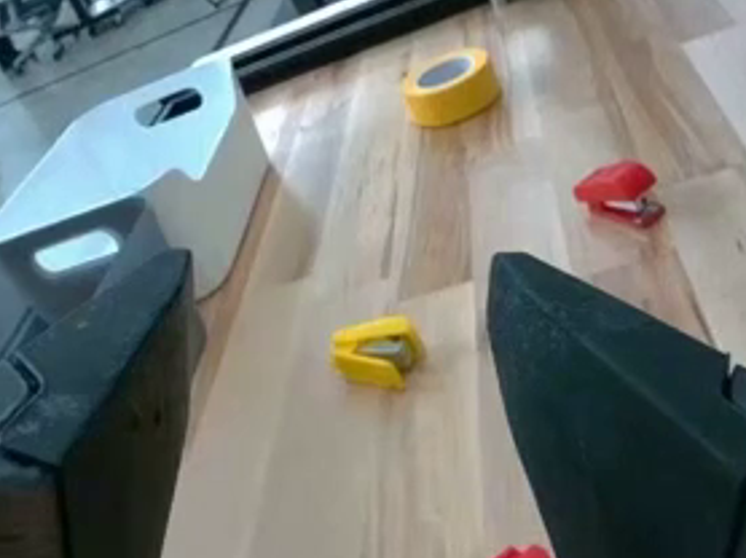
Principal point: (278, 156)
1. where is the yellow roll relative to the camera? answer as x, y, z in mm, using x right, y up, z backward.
(110, 47, -566)
